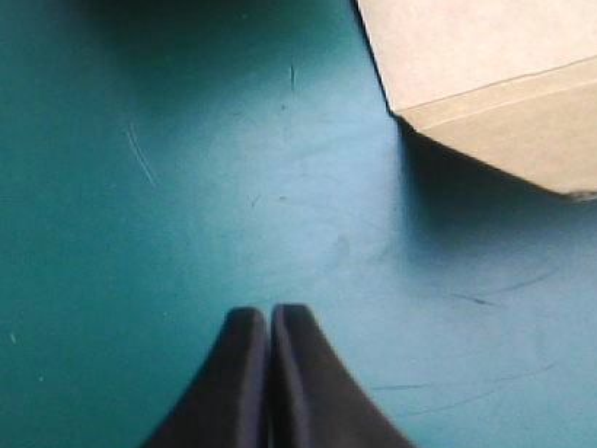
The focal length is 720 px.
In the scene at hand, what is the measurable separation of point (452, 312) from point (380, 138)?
0.054 metres

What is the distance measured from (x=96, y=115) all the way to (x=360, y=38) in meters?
0.083

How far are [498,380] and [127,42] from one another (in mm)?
146

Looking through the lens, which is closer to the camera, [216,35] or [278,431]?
[278,431]

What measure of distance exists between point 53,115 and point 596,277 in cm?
16.4

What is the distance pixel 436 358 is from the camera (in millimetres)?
206

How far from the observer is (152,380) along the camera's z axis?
0.201m

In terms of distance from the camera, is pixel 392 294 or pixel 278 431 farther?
pixel 392 294

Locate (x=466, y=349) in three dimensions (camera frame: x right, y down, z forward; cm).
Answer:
(4.7, 3.5, 20.7)

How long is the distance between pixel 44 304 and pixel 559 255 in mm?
147

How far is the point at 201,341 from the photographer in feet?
0.668

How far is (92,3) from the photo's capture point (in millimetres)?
216

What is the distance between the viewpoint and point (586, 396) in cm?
20.7

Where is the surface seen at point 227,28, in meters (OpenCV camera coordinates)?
(-0.022, -0.060, 0.217)

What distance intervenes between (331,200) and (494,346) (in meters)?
0.061

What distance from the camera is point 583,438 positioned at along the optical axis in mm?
205

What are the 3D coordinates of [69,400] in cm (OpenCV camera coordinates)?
(-6.3, 4.8, 20.0)

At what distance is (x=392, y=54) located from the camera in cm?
21.9

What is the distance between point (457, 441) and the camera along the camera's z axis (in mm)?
204

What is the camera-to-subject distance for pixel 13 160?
20.8 cm
